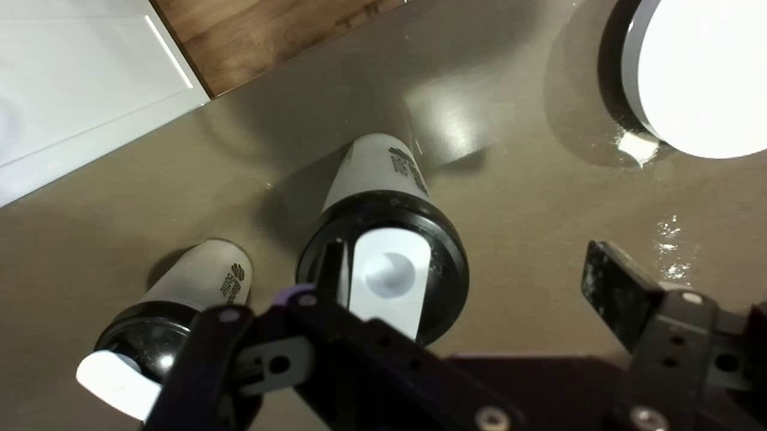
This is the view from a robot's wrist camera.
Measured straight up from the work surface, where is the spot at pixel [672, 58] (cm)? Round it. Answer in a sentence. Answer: Relative to the work surface, the height of the spot at pixel [672, 58] is 7 cm.
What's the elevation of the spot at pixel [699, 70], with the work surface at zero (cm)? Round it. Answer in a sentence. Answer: Measured up from the work surface, the spot at pixel [699, 70] is at 6 cm.
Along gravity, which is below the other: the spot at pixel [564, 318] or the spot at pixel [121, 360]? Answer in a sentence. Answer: Of the spot at pixel [564, 318] and the spot at pixel [121, 360], the spot at pixel [564, 318] is lower.
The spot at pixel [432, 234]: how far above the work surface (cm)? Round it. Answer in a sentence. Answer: Measured up from the work surface, the spot at pixel [432, 234] is at 20 cm.
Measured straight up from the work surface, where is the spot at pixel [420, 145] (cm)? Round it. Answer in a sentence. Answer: Measured up from the work surface, the spot at pixel [420, 145] is at 0 cm.
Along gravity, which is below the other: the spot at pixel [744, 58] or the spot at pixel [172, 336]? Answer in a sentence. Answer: Of the spot at pixel [744, 58] and the spot at pixel [172, 336], the spot at pixel [744, 58] is lower.
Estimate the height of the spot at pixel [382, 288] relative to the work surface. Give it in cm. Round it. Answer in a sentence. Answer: The spot at pixel [382, 288] is 22 cm above the work surface.
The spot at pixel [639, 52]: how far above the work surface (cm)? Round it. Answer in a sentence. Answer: Measured up from the work surface, the spot at pixel [639, 52] is at 7 cm.
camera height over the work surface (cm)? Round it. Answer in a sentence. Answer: The lens's height over the work surface is 39 cm.
